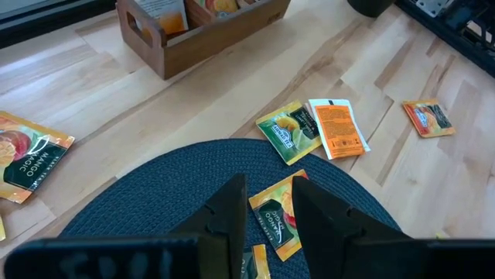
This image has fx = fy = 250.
How much space is there between your fingertips and the yellow packet at (288, 126)? 20 centimetres
Operator check: the orange foil tea packet at (35, 146) left or right of TCP? left
lateral delta fingertips to the orange-red packet at (428, 118) 27 centimetres to the right
Given the gripper's current pointing direction, how far ahead of the fingertips is the orange foil tea packet at (35, 146)? 11 centimetres
